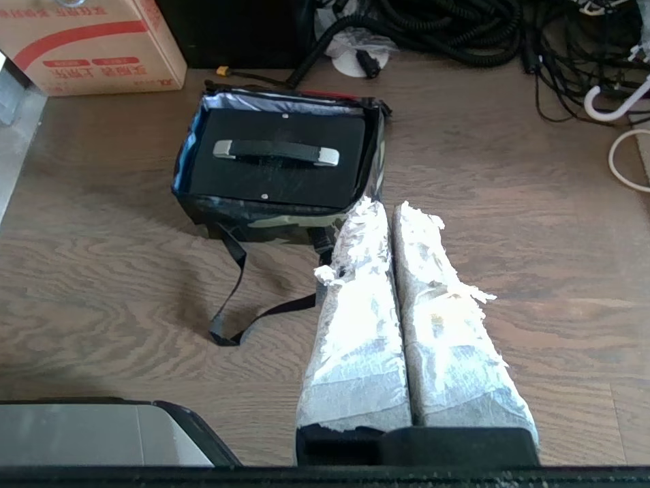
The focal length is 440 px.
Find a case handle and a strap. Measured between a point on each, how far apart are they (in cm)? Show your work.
Case handle: pixel (323, 156), depth ≈ 66.9 cm
Strap: pixel (319, 236), depth ≈ 65.5 cm
Difference in the image plane ≈ 12.3 cm
Depth difference = 66.9 - 65.5 = 1.4 cm
Distance = √(difference in the image plane² + depth difference²) = √(12.3² + 1.4²) = 12.4 cm
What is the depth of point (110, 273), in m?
0.79
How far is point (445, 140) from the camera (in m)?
0.85
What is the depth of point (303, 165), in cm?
67.3
